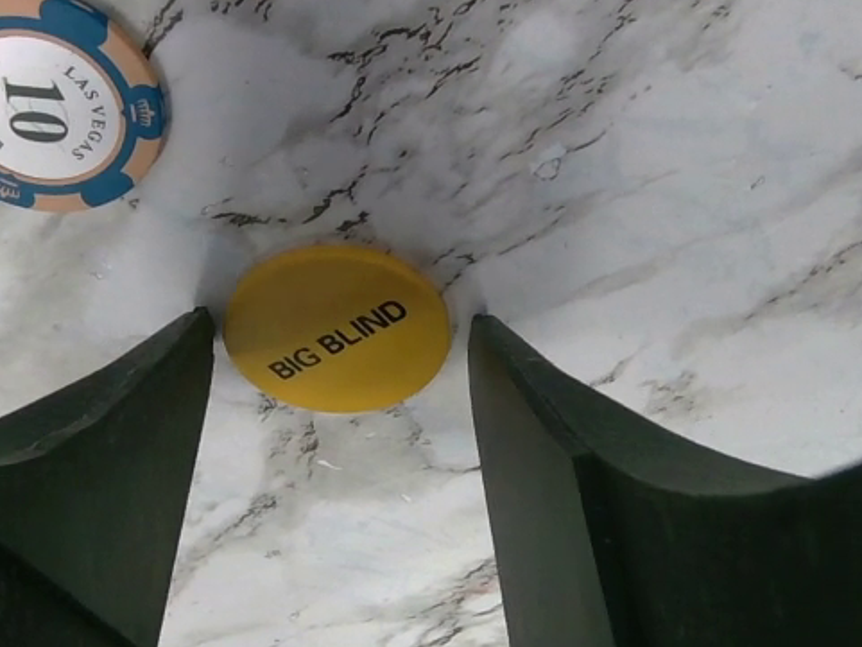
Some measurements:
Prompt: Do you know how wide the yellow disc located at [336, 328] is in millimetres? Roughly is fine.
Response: About 47 mm.

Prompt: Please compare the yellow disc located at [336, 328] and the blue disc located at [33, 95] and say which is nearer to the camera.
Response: That's the blue disc.

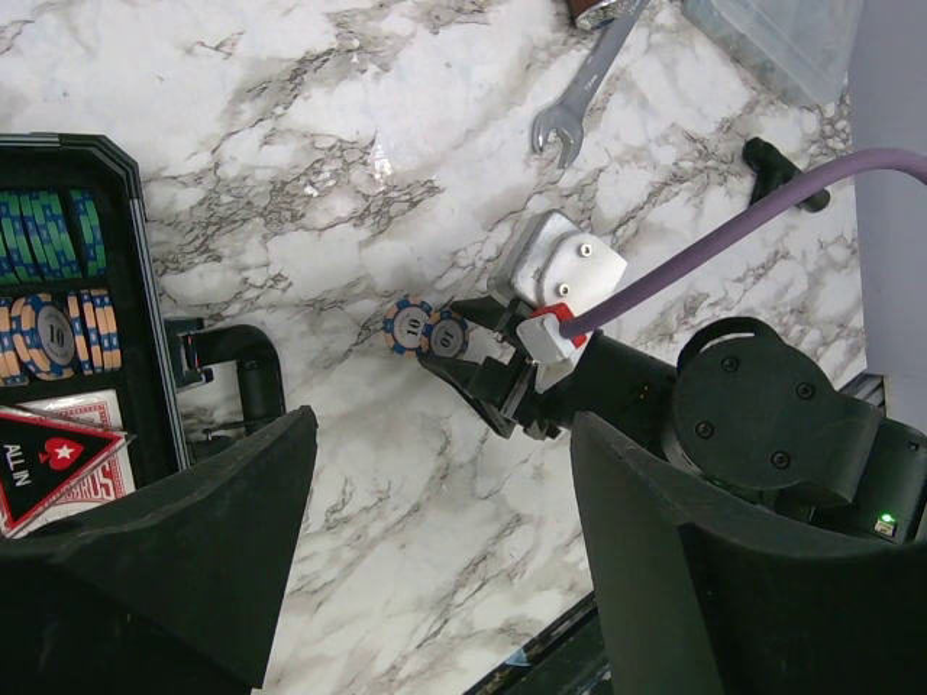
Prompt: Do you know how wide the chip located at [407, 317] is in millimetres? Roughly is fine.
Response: About 28 mm.

